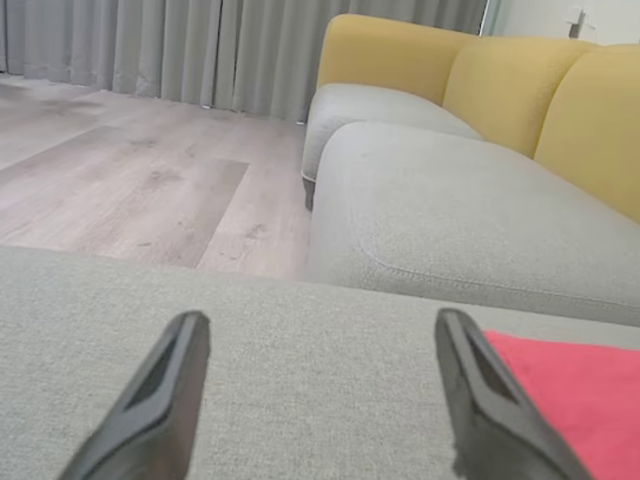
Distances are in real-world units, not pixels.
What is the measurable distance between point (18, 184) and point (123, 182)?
1.035 feet

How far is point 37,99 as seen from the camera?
2.957 metres

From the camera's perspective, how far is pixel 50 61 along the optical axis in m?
3.598

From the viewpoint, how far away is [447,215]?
2.605 ft

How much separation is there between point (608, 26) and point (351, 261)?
1770mm

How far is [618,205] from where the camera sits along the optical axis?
1185mm

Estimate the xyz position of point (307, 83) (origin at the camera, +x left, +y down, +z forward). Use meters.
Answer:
(0.083, -0.971, 3.657)

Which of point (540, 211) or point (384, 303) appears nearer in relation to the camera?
point (384, 303)

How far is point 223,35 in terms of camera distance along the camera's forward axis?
140.57 inches

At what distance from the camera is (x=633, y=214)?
111.8 centimetres

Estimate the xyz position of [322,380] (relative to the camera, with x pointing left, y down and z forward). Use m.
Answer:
(-0.001, 0.080, 0.324)

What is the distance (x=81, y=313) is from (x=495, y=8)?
3.431 metres

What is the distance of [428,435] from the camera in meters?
0.289

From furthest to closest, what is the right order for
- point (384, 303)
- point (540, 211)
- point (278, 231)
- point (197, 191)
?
point (197, 191) > point (278, 231) > point (540, 211) > point (384, 303)

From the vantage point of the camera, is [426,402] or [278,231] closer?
[426,402]

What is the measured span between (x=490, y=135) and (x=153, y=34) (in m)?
2.379

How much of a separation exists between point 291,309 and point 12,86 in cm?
340.5

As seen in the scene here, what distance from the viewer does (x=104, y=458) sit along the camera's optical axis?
0.070 meters

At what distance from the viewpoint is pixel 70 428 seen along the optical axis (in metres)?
0.260

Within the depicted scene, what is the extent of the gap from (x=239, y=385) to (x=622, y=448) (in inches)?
7.48

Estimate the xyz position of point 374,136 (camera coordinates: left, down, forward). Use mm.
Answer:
(-126, -242, 1370)

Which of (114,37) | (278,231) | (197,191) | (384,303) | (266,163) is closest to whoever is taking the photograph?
(384,303)
